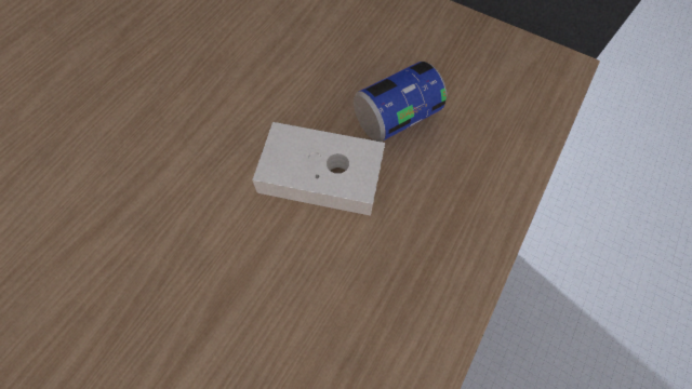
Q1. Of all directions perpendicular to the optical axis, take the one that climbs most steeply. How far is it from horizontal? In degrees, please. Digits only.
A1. 26

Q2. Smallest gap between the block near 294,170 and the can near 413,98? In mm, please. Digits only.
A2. 9

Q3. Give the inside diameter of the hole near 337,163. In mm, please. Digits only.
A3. 30

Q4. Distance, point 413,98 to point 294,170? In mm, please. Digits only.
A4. 180

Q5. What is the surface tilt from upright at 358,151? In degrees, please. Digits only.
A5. 90

